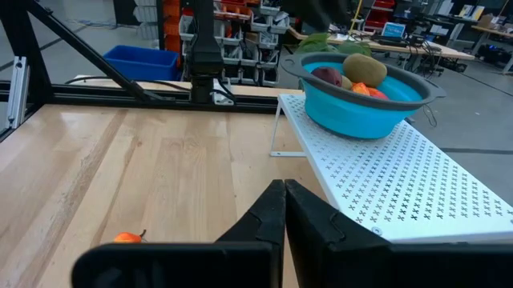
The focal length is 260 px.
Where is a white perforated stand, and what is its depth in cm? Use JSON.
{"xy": [393, 181], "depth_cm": 31.5}
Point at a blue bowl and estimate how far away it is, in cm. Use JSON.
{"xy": [361, 116], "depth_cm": 33.4}
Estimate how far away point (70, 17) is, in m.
4.131
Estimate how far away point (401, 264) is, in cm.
3.5
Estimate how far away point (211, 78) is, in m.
0.653
